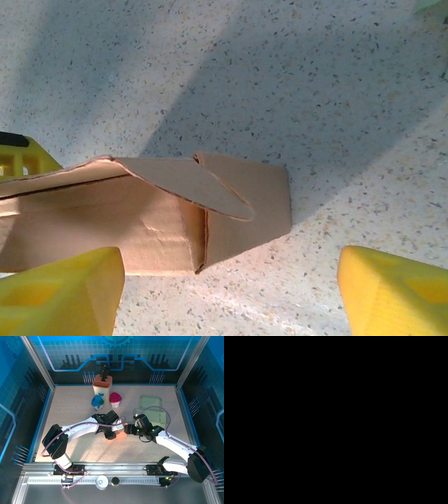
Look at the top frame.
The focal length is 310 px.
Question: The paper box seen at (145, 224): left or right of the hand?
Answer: Left.

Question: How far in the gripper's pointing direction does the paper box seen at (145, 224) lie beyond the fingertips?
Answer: 17 mm.

